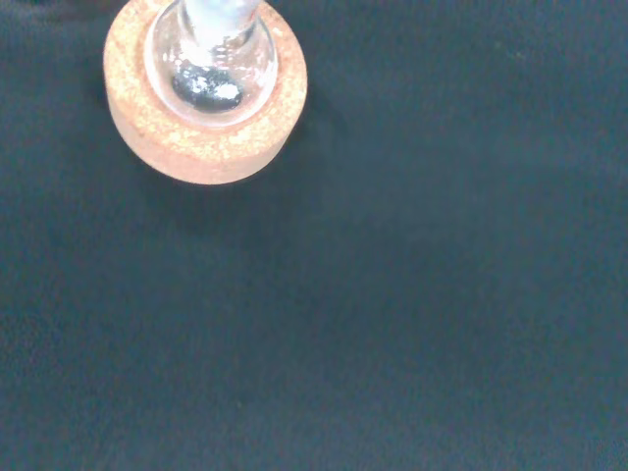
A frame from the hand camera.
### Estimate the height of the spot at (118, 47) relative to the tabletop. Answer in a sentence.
It's 31mm up.

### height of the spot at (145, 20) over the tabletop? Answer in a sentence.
It's 32mm up.

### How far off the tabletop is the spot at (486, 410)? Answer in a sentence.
Its height is 0mm.

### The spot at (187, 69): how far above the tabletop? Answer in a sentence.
Its height is 42mm.

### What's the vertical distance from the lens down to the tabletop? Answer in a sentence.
It's 246mm up.

